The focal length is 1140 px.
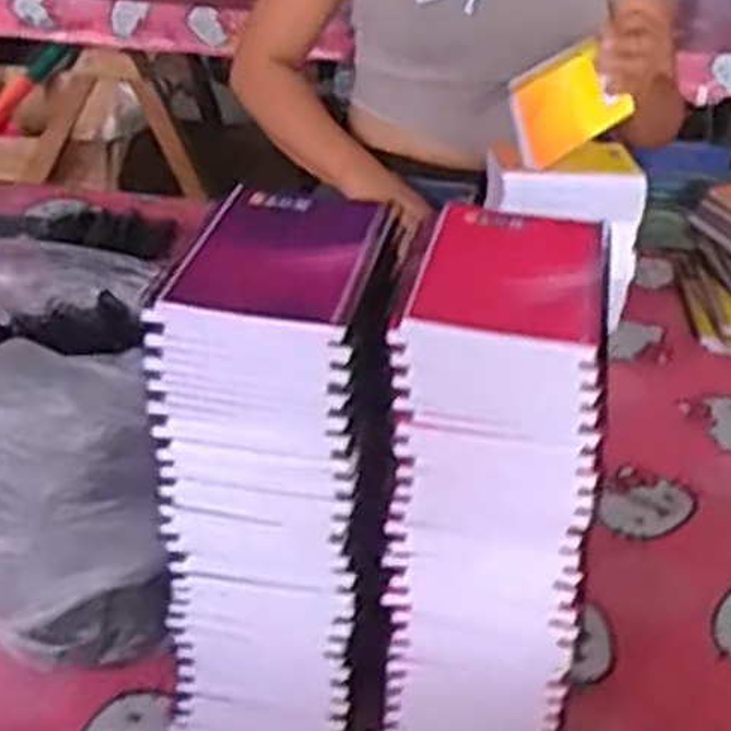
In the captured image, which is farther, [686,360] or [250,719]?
[686,360]

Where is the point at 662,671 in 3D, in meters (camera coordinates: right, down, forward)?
(0.183, 0.186, 0.715)

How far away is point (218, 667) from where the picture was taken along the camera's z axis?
607 mm

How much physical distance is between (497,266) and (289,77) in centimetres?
85.1

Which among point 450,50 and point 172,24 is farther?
point 172,24

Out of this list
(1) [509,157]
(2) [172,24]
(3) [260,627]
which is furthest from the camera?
(2) [172,24]

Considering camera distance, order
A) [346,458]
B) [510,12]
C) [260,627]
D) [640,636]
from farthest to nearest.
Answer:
[510,12], [640,636], [260,627], [346,458]

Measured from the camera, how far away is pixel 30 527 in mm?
655

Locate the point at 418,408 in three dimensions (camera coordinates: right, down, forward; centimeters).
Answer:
(2.4, 1.8, 50.4)

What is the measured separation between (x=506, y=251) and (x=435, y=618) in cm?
18.3

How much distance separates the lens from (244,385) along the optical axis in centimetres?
50.0

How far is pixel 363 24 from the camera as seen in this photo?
1.274 m

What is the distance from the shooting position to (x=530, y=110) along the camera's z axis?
0.998 metres

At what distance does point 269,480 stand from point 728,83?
1.937 metres

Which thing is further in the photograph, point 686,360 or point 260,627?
point 686,360

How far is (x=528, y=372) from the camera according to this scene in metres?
0.482

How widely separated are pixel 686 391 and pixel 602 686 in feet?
1.234

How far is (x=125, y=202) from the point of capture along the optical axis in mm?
1280

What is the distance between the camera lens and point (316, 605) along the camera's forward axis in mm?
562

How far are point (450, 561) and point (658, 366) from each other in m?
0.553

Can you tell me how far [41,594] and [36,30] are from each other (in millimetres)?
1828

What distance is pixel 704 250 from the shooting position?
115.7 centimetres

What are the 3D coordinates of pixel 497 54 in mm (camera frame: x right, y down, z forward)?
(147, -346, 1239)
